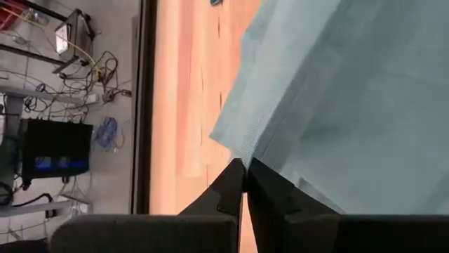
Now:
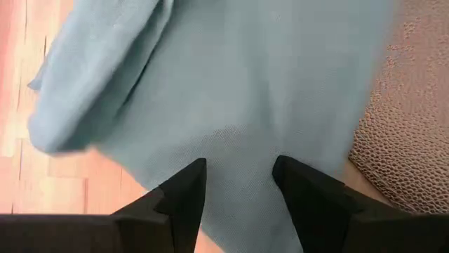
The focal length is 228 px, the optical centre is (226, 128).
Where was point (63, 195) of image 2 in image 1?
hidden
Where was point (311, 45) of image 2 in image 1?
out of view
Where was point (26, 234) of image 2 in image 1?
on the gripper
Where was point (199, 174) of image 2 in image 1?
on the gripper
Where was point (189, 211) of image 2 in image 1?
on the gripper
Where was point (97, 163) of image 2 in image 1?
hidden
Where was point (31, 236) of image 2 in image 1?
on the gripper
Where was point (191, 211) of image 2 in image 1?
on the gripper
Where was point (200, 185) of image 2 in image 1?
on the gripper
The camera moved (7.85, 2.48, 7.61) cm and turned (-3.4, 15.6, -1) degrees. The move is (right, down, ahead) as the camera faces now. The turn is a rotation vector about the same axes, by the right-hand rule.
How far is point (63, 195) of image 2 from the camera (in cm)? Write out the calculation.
Same point in image 1: hidden, so can't triangulate
Depth ≈ 15.0 cm
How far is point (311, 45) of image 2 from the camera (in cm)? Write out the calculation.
Same point in image 1: out of view, so can't triangulate
Depth ≈ 10.2 cm
